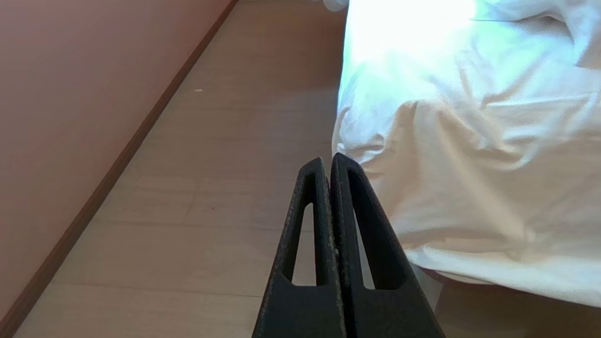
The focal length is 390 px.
> For this image, determine the depth of the surface at <124, 324>.
78.9 cm
> Is the surface at <81, 207> nearer to the camera than the surface at <407, 32>, or the other way round?
The surface at <407, 32>
> What distance separates the surface at <228, 142> from the camera?
121.2 cm
> What depth would a depth sensor at the camera report for the surface at <111, 276>?
86.7 cm
> Need the closer of the surface at <441, 302> and the surface at <392, 89> to the camera.
The surface at <392, 89>
